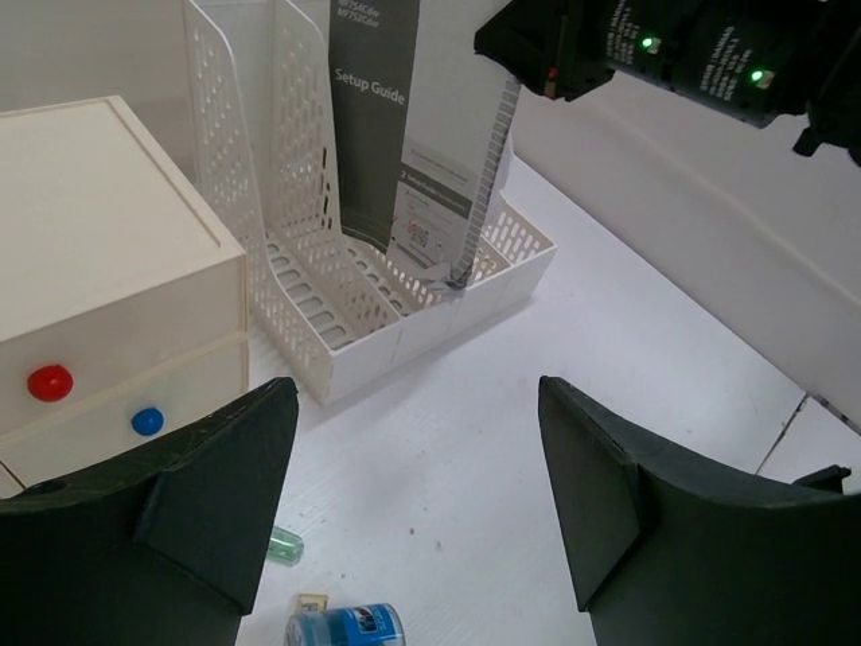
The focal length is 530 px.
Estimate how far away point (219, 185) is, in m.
0.502
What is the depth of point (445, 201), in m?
0.443
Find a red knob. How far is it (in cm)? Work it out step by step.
Position in the image: (49, 384)
Edge pixels: (50, 366), (50, 401)
Apparent span = 401 − 366 = 35 px
True span ≈ 1.8 cm
Depth = focal length × true span ÷ apparent span = 530 × 1.8 ÷ 35 = 27.3 cm
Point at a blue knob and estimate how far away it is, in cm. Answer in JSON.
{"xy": [148, 423], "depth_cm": 34.6}
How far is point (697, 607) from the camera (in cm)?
6.5
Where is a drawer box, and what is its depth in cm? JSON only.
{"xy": [124, 269], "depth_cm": 27.6}
